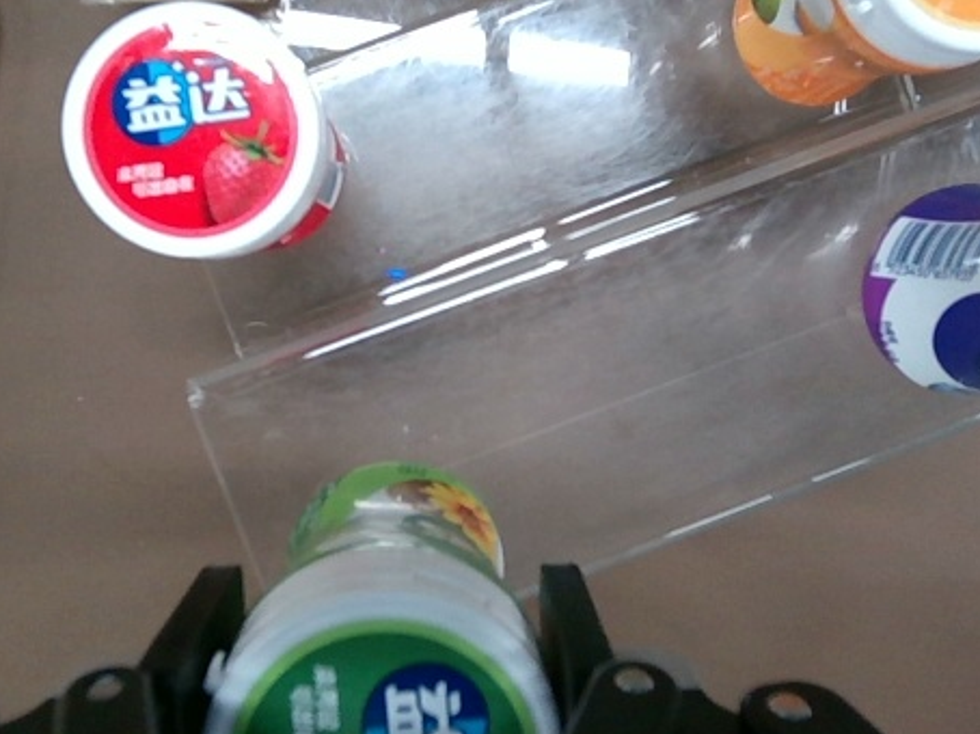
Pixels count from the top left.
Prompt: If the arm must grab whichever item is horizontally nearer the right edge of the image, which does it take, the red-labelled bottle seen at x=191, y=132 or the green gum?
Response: The green gum

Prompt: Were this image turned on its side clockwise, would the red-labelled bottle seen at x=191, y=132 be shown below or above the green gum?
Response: Above

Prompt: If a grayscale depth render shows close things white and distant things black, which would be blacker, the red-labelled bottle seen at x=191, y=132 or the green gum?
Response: The red-labelled bottle

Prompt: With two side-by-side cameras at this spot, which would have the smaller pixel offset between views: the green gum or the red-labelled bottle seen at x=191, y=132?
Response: The red-labelled bottle

